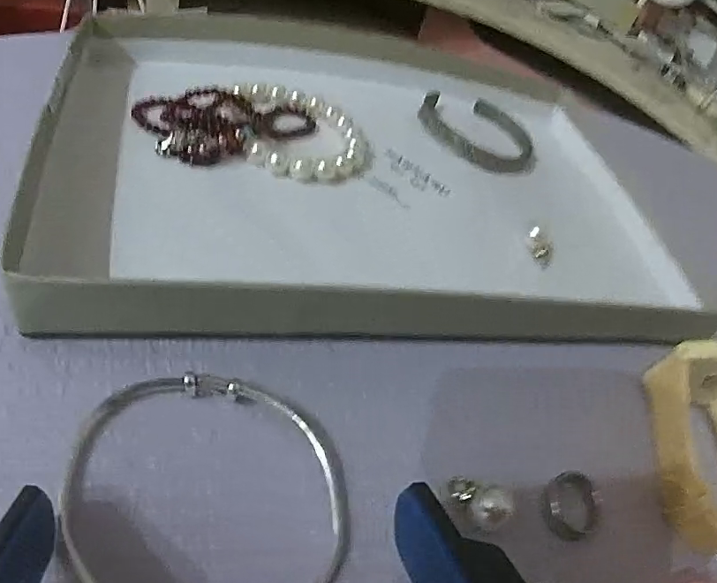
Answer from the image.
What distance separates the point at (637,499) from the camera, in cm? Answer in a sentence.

Looking through the camera, the point at (637,499) is about 16.6 centimeters away.

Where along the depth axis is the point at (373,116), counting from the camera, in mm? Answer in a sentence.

Looking through the camera, the point at (373,116) is about 269 millimeters away.

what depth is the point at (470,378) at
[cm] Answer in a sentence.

The point at (470,378) appears at a camera distance of 17.4 centimeters.

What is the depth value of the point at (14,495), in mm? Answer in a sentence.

From the viewpoint of this photo, the point at (14,495) is 104 millimeters away.

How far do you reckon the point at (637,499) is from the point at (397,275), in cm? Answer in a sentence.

The Euclidean distance from the point at (637,499) to the point at (397,275) measures 12.0 centimeters.

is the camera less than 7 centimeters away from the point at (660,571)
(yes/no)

No

